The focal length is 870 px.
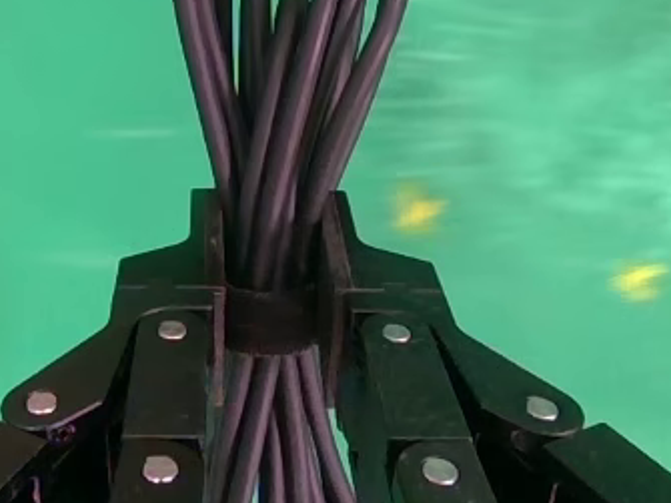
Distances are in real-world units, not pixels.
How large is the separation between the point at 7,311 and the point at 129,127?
0.071 metres

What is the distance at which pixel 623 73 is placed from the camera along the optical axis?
23.5 centimetres

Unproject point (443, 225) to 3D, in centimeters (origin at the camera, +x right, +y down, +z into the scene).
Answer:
(2.9, -0.8, 24.7)

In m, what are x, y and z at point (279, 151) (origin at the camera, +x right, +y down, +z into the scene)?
(-0.010, -0.017, 0.148)

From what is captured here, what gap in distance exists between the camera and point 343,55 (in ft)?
0.488

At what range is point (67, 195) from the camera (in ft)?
0.818

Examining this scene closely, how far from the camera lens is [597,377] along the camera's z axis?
0.843 ft

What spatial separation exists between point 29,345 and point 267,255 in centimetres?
14.1

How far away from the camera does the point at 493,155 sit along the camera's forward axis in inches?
9.54

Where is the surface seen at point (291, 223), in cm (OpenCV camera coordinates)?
(-0.8, -0.5, 15.3)

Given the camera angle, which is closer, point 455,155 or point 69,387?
point 69,387

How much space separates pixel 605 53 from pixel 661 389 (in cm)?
9.5

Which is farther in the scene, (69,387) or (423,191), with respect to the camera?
(423,191)

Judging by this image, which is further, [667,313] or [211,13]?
[667,313]

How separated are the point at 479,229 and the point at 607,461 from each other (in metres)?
0.146

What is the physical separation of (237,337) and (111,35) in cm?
12.3

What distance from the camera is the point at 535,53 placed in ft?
0.771

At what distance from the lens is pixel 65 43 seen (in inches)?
9.37

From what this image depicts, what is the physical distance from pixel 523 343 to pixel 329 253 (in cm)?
12.6

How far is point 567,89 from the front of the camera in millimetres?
237

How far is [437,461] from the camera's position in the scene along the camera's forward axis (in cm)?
10.0
